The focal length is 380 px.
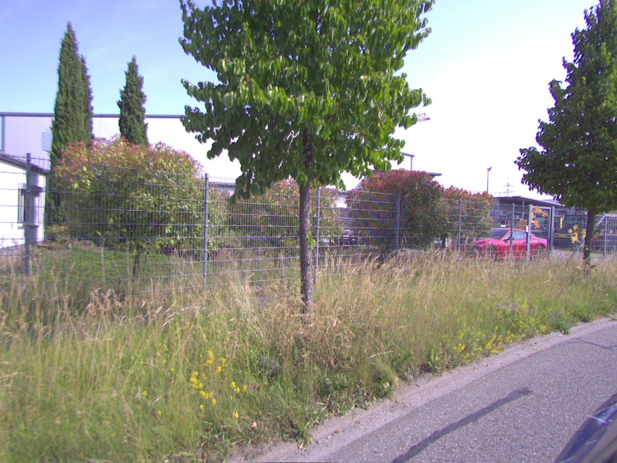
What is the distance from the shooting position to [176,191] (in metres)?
7.19

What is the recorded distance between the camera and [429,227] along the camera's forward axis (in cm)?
1020

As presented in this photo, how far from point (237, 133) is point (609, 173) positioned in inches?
339

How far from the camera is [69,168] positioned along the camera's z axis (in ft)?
18.4

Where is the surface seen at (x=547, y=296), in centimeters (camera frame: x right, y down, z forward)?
(395, 104, 651)

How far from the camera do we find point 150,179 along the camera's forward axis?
5.91 m

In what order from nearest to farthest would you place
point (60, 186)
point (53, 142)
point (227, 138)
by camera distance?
point (227, 138) < point (60, 186) < point (53, 142)

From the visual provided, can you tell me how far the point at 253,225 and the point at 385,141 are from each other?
4996mm

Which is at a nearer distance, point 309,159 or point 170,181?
point 309,159

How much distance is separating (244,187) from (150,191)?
2.96 m

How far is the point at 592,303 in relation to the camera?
679 centimetres

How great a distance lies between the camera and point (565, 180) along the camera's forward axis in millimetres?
8913

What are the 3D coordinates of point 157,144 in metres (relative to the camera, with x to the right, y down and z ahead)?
(-2.66, -1.47, 6.60)

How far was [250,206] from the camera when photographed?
8.53 meters

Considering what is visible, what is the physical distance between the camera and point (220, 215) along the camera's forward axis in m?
7.16

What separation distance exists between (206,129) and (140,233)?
379cm

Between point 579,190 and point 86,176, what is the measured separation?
10240 mm

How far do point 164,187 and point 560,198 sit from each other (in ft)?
30.0

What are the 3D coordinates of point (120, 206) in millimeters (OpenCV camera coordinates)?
(-2995, -375, 5969)

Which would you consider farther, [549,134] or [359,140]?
[549,134]

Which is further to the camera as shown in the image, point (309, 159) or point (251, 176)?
point (309, 159)

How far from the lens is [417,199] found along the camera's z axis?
32.0 ft

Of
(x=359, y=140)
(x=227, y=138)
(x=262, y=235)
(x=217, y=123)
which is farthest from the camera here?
(x=262, y=235)
